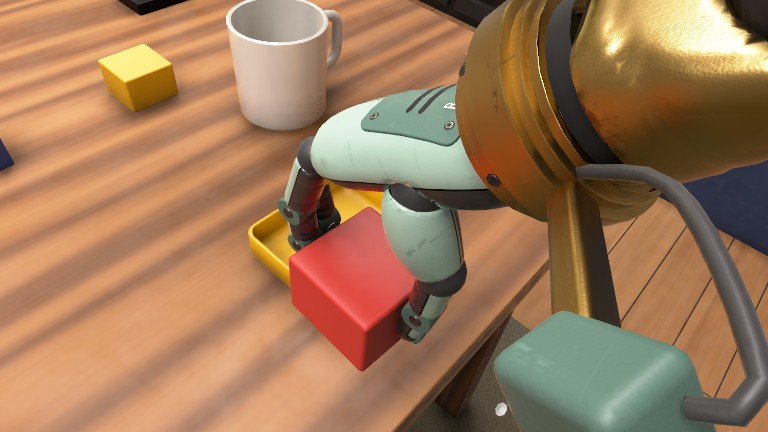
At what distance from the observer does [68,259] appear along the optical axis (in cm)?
39.2

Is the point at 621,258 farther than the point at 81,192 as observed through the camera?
Yes

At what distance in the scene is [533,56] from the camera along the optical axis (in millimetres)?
117

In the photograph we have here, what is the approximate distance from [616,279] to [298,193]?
4.409 ft

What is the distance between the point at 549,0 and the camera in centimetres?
12.8

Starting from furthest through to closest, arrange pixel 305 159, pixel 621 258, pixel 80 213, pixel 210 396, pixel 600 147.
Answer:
pixel 621 258 > pixel 80 213 > pixel 210 396 > pixel 305 159 > pixel 600 147

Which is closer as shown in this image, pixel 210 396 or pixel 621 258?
pixel 210 396

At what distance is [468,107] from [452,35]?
58.6 centimetres

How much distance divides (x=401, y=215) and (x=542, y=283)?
49.59 inches

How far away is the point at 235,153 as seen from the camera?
48.6 centimetres

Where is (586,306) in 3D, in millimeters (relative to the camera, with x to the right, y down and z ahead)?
(33, 15, 87)

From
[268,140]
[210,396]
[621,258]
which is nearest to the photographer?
[210,396]

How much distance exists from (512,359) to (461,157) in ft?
0.25

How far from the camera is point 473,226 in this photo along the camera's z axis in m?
0.45

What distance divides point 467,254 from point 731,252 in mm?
1393

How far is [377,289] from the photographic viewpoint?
0.22 m

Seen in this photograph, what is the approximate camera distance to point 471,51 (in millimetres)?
130

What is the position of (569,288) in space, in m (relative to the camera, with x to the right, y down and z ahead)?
(0.033, 0.013, 0.093)

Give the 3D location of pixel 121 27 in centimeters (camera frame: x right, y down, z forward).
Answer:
(-30.8, -22.1, 61.7)

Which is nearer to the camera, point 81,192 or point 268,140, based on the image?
point 81,192

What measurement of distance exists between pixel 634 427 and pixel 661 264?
5.073ft

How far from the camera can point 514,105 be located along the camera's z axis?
118 millimetres

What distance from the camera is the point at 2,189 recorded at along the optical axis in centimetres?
43.2
